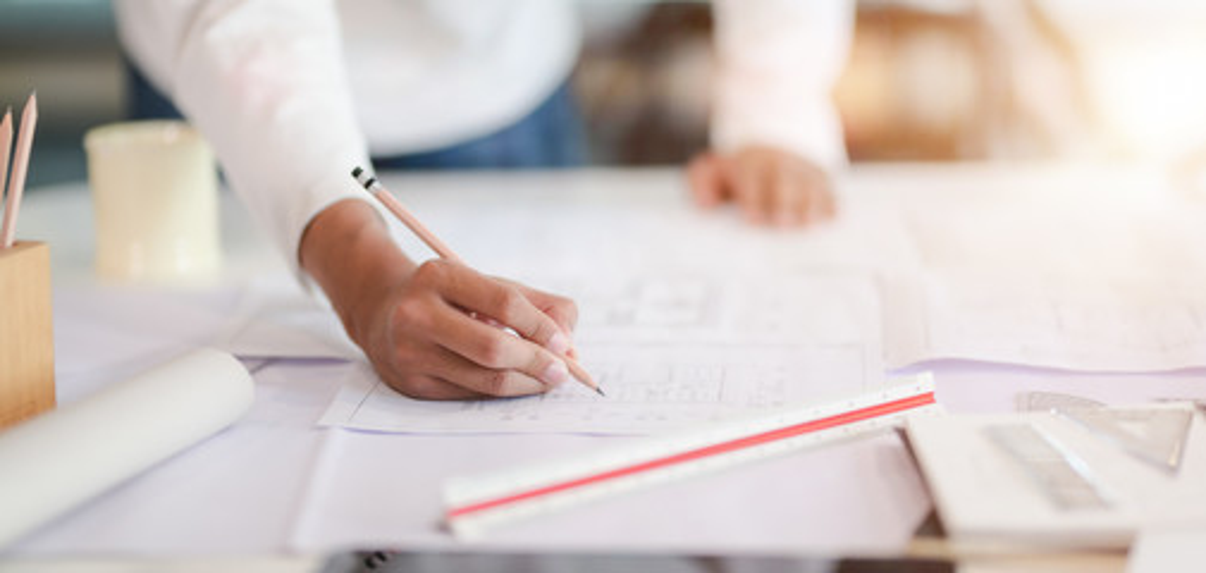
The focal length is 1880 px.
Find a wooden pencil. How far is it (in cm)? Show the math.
Position in the image: (447, 251)
Opposite edges: (352, 170), (605, 395)
Apparent span = √((605 − 352)² + (395 − 170)²) = 339 px
Real span ≈ 17.2 cm
Distance from the camera = focal length × real span ÷ apparent span = 1880 × 17.2 ÷ 339 = 95.4 cm
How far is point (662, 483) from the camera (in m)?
0.821
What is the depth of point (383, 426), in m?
0.904
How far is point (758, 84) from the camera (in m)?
1.562
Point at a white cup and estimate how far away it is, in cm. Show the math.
Position in the image: (154, 201)
Opposite edges: (134, 122), (173, 280)
Apparent span = √((173 − 134)² + (280 − 122)²) = 163 px
Real span ≈ 10.4 cm
Distance from the camera = focal length × real span ÷ apparent span = 1880 × 10.4 ÷ 163 = 120.0 cm
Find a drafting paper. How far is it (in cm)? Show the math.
Position in the image: (667, 361)
Opposite edges: (323, 423), (872, 323)
Apparent span = √((872 − 323)² + (423 − 323)²) = 558 px
Real span ≈ 29.8 cm
Distance from the camera = focal length × real span ÷ apparent span = 1880 × 29.8 ÷ 558 = 100.4 cm
